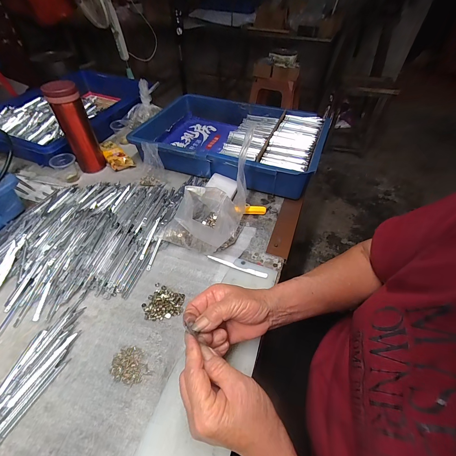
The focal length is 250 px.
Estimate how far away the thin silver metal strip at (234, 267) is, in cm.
40.9
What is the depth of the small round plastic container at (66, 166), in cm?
57.3
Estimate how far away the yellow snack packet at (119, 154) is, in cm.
63.0
